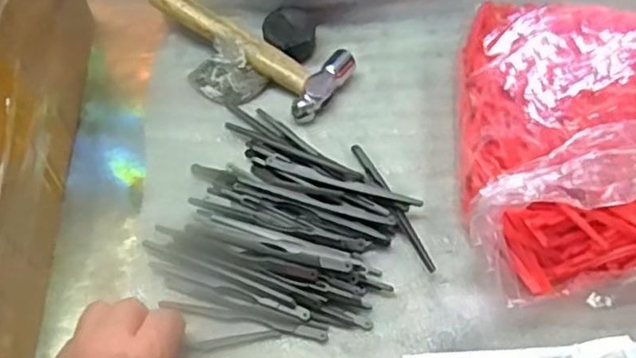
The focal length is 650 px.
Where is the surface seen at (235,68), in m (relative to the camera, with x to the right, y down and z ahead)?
(-0.060, -0.078, 0.469)

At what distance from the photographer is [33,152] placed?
38.0 cm

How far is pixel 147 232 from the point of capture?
407mm

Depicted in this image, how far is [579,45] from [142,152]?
287 millimetres

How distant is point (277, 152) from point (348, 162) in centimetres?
4.8

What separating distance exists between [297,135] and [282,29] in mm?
91

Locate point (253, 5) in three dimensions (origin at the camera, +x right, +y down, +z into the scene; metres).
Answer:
(-0.050, -0.129, 0.498)

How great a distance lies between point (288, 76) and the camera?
18.55 inches

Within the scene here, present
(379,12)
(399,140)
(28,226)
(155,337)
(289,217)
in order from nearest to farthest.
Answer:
(155,337) < (28,226) < (289,217) < (399,140) < (379,12)

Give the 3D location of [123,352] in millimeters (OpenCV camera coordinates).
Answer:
(-95, 84, 301)

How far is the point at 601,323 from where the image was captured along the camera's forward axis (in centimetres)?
39.5

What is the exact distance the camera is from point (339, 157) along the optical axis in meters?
0.45

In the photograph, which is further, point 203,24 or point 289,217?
point 203,24

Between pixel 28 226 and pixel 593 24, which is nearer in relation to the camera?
pixel 28 226

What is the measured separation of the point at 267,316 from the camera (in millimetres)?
382

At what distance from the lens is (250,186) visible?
0.42 meters

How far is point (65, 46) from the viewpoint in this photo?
437mm

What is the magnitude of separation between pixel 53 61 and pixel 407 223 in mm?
251

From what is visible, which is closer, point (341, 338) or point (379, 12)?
point (341, 338)

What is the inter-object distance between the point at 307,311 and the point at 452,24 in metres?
0.26

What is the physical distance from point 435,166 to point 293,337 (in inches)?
6.14

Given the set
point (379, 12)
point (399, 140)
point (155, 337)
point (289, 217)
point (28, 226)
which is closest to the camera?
point (155, 337)

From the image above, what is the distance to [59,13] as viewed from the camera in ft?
1.41
